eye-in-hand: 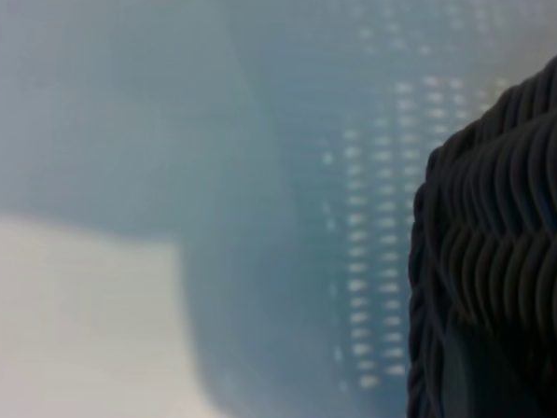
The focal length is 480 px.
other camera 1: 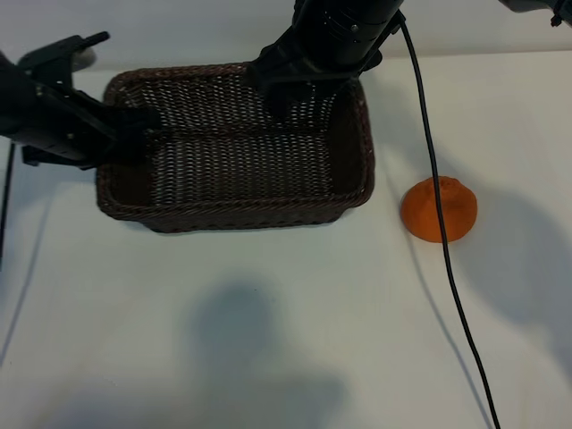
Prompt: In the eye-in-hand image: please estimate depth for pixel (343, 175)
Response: 8.3 inches

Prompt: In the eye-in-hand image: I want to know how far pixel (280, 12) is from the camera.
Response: 8.1 inches

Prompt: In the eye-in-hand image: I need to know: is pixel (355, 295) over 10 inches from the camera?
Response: no

